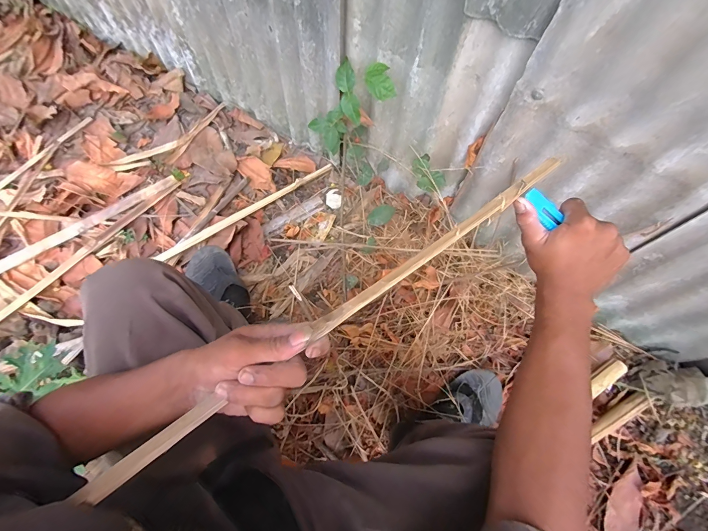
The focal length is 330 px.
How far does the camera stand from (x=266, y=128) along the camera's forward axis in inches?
41.34

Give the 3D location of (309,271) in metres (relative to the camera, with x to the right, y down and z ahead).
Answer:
(-0.119, 0.017, 0.882)

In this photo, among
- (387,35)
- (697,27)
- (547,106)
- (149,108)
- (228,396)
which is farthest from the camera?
(149,108)

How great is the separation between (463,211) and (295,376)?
2.253 feet

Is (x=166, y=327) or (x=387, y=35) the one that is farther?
(x=387, y=35)

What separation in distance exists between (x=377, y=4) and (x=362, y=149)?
31.0 cm

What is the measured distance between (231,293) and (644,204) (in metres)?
0.838

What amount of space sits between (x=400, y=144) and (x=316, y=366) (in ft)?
1.908

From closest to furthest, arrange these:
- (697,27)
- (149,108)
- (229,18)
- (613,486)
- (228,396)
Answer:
(228,396), (697,27), (613,486), (229,18), (149,108)

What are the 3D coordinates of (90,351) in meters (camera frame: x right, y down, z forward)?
(-0.307, 0.100, 0.383)

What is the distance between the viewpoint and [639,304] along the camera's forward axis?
0.724m

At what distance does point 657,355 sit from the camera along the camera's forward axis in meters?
0.792

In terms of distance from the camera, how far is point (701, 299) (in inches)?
24.69

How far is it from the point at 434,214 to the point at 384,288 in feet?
2.007

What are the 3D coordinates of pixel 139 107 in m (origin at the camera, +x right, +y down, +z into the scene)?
(-0.740, -0.544, 1.131)

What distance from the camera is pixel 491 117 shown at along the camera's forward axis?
25.17 inches

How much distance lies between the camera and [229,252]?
2.866ft

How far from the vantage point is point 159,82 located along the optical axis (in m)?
1.169

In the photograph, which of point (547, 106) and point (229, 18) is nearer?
point (547, 106)

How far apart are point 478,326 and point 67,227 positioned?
1144 mm

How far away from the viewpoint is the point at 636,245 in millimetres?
630

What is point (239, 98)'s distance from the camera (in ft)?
3.408
